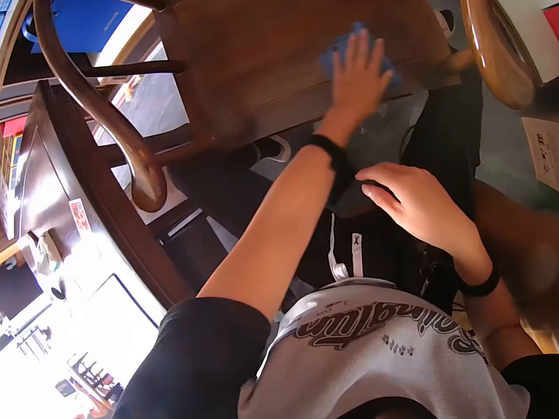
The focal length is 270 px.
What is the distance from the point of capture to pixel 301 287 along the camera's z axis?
1.213 feet

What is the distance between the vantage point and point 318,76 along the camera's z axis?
457 mm

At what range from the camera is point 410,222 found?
0.259 meters

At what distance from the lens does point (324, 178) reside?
1.054 ft

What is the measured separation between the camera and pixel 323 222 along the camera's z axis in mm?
450

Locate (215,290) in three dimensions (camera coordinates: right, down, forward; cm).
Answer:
(-5.3, 6.7, 21.1)

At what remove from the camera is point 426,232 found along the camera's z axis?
0.817 ft

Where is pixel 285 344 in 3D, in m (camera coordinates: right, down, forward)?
(0.005, 0.108, 0.195)

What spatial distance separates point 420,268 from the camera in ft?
1.083

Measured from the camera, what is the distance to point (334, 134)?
0.347 meters

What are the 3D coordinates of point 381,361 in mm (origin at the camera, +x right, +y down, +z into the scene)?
(73, 108, 158)

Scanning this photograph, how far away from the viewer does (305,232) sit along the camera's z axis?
292mm
